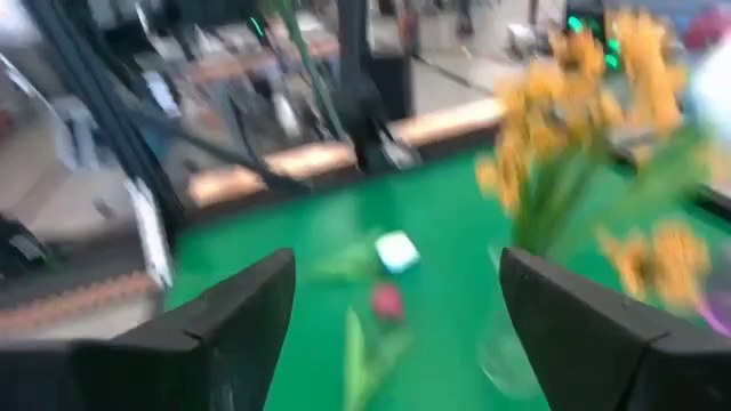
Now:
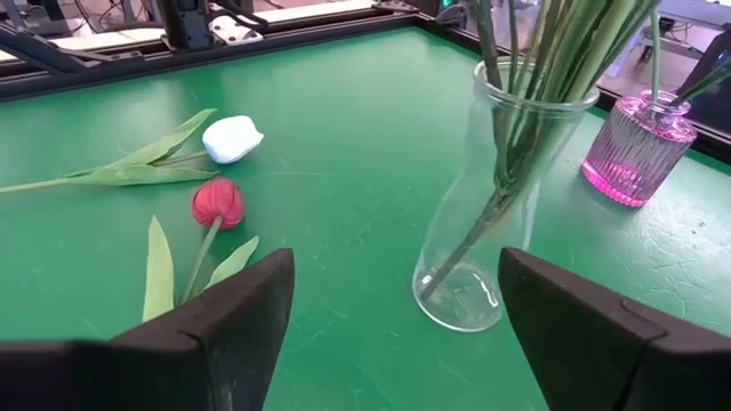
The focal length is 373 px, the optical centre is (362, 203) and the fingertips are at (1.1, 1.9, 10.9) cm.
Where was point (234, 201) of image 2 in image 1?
[398, 305]
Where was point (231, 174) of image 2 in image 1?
[395, 281]
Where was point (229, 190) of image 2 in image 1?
[395, 296]
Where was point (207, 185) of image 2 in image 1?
[382, 294]
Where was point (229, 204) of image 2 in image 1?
[395, 308]
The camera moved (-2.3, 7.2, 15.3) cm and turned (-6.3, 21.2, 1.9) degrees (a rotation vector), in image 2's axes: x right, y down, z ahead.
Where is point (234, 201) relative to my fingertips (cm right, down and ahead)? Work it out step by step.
In image 1: (398, 305)
Lens distortion: small
With the camera's turn undone = (398, 305) rotated by (6.3, -21.2, -1.9) degrees = (261, 265)
Shift in y = 265 − 201 = 64 px
Pixels from centre = 265 − 203 = 62 px
Depth = (focal length × move down − pixels from centre × move ahead) / shift = (373 × 7.2 − 62 × 15.3) / 64 = (2685.6 − 948.6) / 64 = 1737 / 64 = 27.1 cm
Right of the camera = (x − centre x) × depth / focal length = (234 − 362) × 27.1 / 373 = -9.3 cm
Down from the camera = (y − centre y) × depth / focal length = (201 − 203) × 27.1 / 373 = -0.1 cm
Offset = (right, down, depth) − fingertips = (-9.3, -0.1, 27.1) − (1.1, 1.9, 10.9) = (-10.4, -2.0, 16.2) cm
Is that point where the fingertips would close? no
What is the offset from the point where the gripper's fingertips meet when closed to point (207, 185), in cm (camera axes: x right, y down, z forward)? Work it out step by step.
In image 1: (382, 294)
Lens distortion: small
With the camera's turn undone = (382, 294) rotated by (6.3, -21.2, -1.9) degrees = (243, 256)
Shift in y = 256 − 185 = 71 px
Pixels from centre = 256 − 203 = 53 px
Depth = (focal length × move down − pixels from centre × move ahead) / shift = (373 × 7.2 − 53 × 15.3) / 71 = (2685.6 − 810.9) / 71 = 1874.7 / 71 = 26.4 cm
Right of the camera = (x − centre x) × depth / focal length = (207 − 362) × 26.4 / 373 = -11.0 cm
Down from the camera = (y − centre y) × depth / focal length = (185 − 203) × 26.4 / 373 = -1.3 cm
Offset = (right, down, depth) − fingertips = (-11.0, -1.3, 26.4) − (1.1, 1.9, 10.9) = (-12.1, -3.2, 15.5) cm
Is that point where the fingertips would close? no
